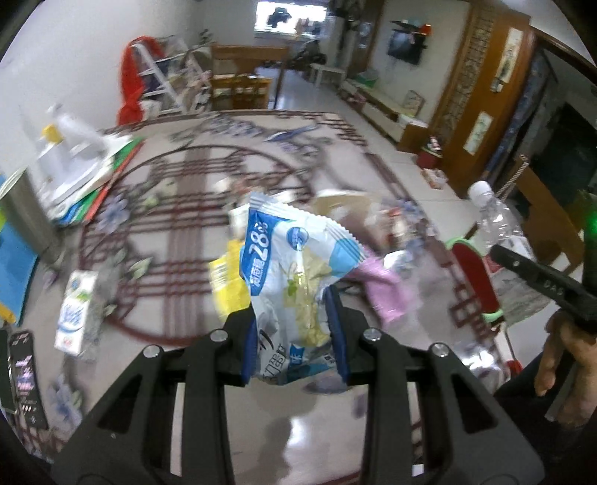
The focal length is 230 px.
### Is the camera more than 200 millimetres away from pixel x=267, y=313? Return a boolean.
False

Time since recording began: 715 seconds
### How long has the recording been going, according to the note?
The recording has been going for 715 seconds.

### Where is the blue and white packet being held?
Between the gripper's jaws

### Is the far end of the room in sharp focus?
No, the far end of the room looks blurry.

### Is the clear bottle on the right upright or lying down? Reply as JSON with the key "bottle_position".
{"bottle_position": "upright"}

